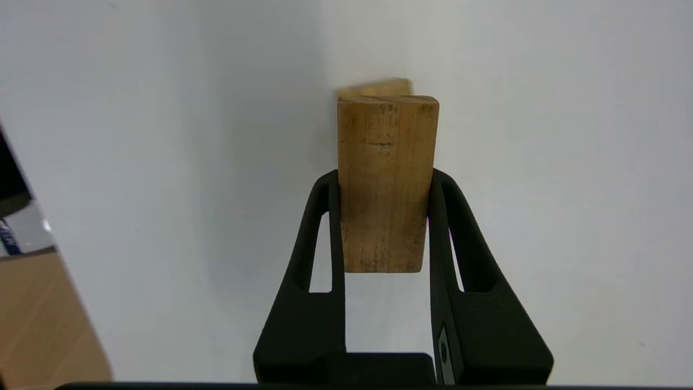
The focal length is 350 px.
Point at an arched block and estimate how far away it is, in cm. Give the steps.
Position in the image: (374, 87)
Edge pixels: (336, 89), (412, 86)
Span in the image = √((412 - 336)² + (89 - 86)²) = 76 px
Real span ≈ 4.3 cm
Depth = focal length · real span / span in the image = 350 · 4.3 / 76 = 19.8 cm
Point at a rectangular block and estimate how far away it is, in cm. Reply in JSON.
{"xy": [387, 183], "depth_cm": 12.0}
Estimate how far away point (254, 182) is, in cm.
20.7
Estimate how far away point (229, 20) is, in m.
0.18
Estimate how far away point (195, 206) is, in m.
0.21
